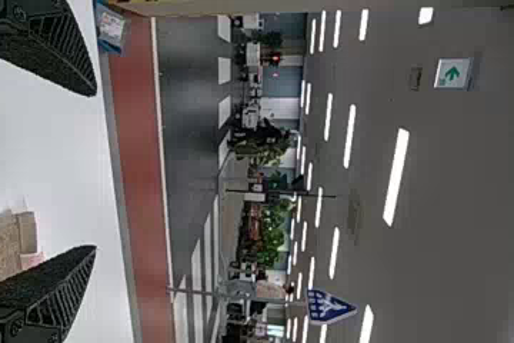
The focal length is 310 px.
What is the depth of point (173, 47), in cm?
340.8
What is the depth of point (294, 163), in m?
12.303
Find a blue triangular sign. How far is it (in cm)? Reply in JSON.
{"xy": [329, 309], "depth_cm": 308.0}
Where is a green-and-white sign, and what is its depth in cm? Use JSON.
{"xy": [453, 73], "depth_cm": 249.4}
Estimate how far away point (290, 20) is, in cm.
1193.3
